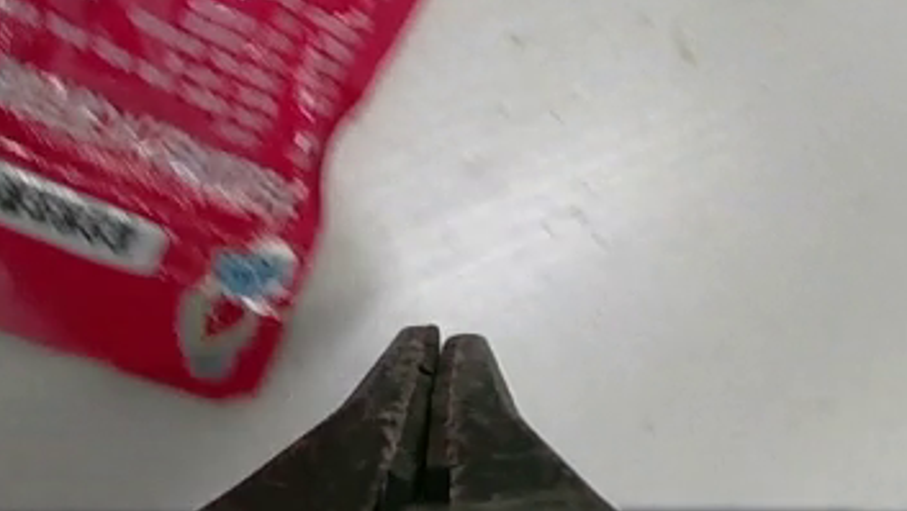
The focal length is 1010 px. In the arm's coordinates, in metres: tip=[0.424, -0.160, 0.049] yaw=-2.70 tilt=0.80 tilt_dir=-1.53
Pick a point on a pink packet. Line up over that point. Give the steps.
Pink packet: pixel (91, 3)
Spot straight below the gripper: (388, 313)
Gap right in the image ≈ -0.046 m
Gap up in the image ≈ 0.052 m
Image right, in the arm's axes = (cos(yaw), sin(yaw)) = (cos(-2.70), sin(-2.70)) = (-0.904, -0.427)
Image up, in the arm's axes = (-sin(yaw), cos(yaw)) = (0.427, -0.904)
Move = gap right · image right + gap up · image up = -0.046 · (-0.904, -0.427) + 0.052 · (0.427, -0.904) = (0.064, -0.027) m
New position = tip + move = (0.424, -0.160) + (0.064, -0.027) = (0.488, -0.187) m
Length of the move = √(0.064² + (-0.027)²) = 0.069 m
Already lined up (within 0.02 m)? 0.069 ≥ 0.02, so no
